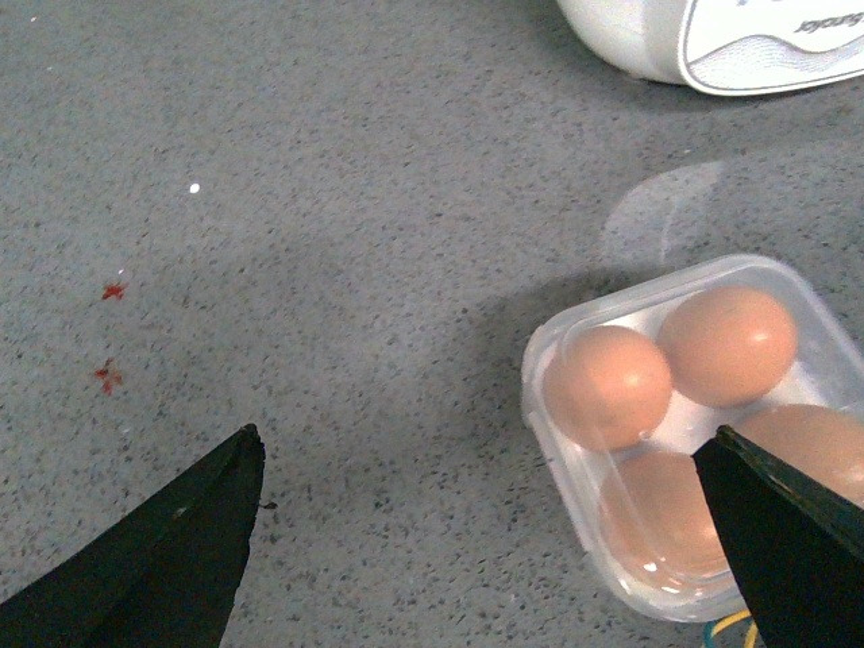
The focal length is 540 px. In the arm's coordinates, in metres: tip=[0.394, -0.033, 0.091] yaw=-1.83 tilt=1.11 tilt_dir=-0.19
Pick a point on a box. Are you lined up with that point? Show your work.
Box: at (559, 444)
Spot straight below the gripper: (491, 561)
Gap right in the image ~ 0.025 m
Gap up in the image ~ 0.030 m
Image right, in the arm's axes = (cos(yaw), sin(yaw)) = (cos(-1.83), sin(-1.83)) = (-0.256, -0.967)
Image up, in the arm's axes = (-sin(yaw), cos(yaw)) = (0.967, -0.256)
Move = gap right * image right + gap up * image up = 0.025 * (-0.256, -0.967) + 0.030 * (0.967, -0.256) = (0.023, -0.032) m
Goal = tip + move = (0.394, -0.033) + (0.023, -0.032) = (0.417, -0.065) m
Length of the move = sqrt(0.023**2 + (-0.032)**2) = 0.039 m
Lined up (within 0.02 m)? 0.039 >= 0.02, so no
